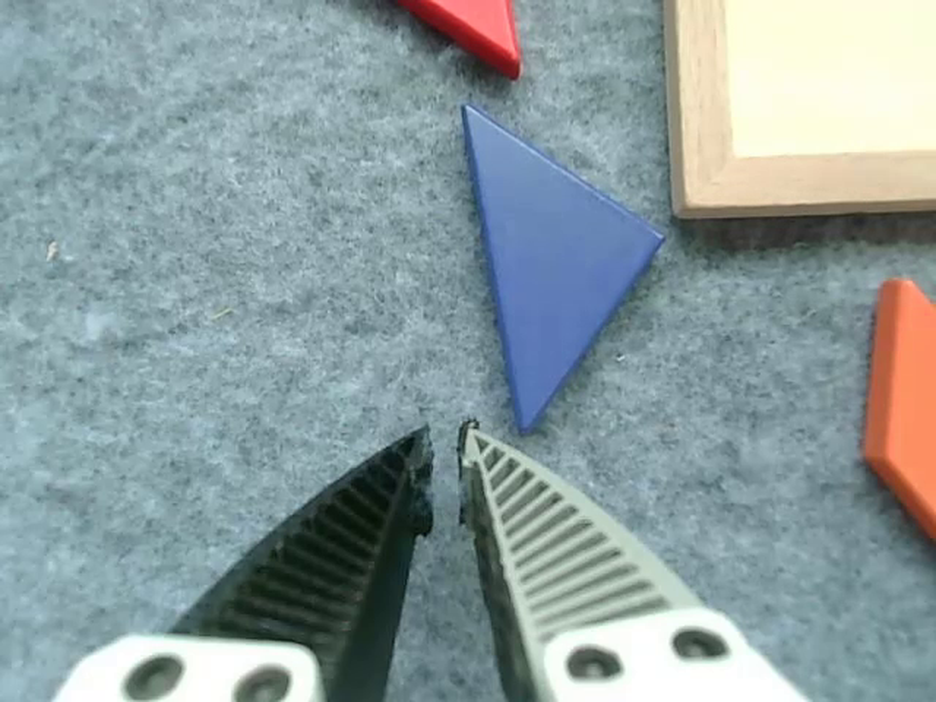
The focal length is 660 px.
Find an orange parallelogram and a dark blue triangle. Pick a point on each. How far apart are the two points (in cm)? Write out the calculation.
Orange parallelogram: pixel (906, 402), depth ≈ 12.1 cm
Dark blue triangle: pixel (549, 269), depth ≈ 12.6 cm
Offset across the image ≈ 6.9 cm
Depth offset = 12.6 - 12.1 = 0.5 cm
Straight-line distance = √(offset across the image² + depth offset²) = √(6.9² + 0.5²) = 6.9 cm
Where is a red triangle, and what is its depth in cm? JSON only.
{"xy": [468, 22], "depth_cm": 13.0}
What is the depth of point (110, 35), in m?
0.142
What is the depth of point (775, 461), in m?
0.130
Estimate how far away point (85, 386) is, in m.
0.137
